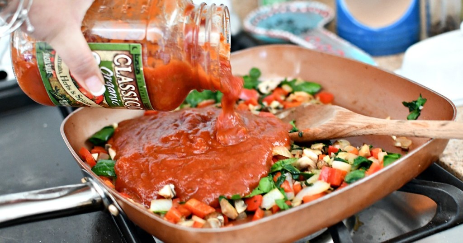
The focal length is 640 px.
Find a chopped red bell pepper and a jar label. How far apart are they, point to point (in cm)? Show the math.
Chopped red bell pepper: pixel (332, 175), depth ~ 51.2 cm
Jar label: pixel (112, 72), depth ~ 47.4 cm
Gap in the image plane ~ 18.6 cm
Depth gap = 51.2 - 47.4 = 3.8 cm
Total distance = sqrt(gap in the image plane**2 + depth gap**2) = sqrt(18.6**2 + 3.8**2) = 19.0 cm
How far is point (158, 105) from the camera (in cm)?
50.1
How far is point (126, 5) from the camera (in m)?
0.483
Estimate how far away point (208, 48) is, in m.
0.491
